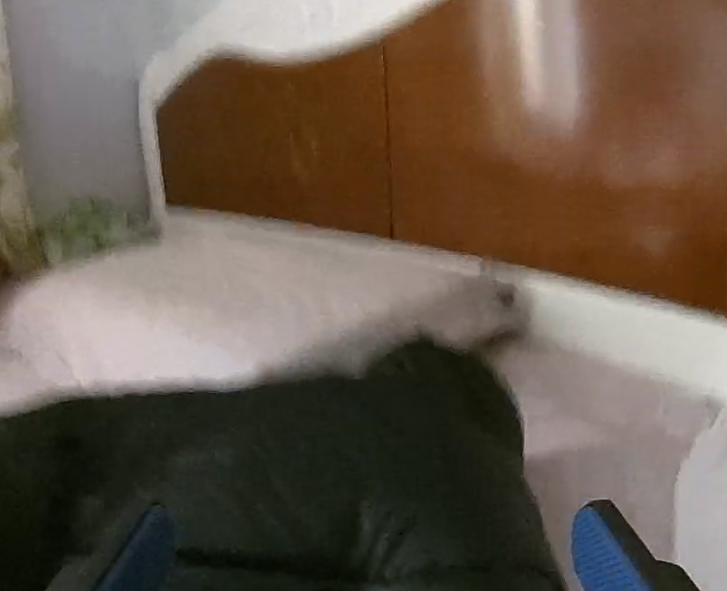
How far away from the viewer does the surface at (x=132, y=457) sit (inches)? 8.6
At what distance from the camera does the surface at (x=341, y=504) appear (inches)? 7.9
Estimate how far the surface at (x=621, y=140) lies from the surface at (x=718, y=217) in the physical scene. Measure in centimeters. 11.6
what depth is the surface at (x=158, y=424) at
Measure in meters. 0.234
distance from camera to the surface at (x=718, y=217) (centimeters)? 41.8
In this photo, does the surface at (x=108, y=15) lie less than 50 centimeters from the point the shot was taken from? No
